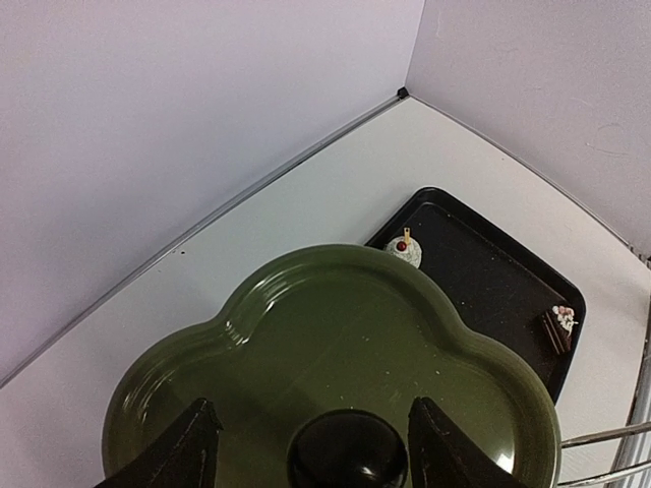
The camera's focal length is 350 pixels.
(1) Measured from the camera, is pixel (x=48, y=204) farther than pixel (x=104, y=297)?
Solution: No.
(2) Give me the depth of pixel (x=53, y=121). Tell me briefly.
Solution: About 25.6 cm from the camera.
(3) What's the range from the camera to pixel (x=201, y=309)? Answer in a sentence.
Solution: It's 41.8 cm away.
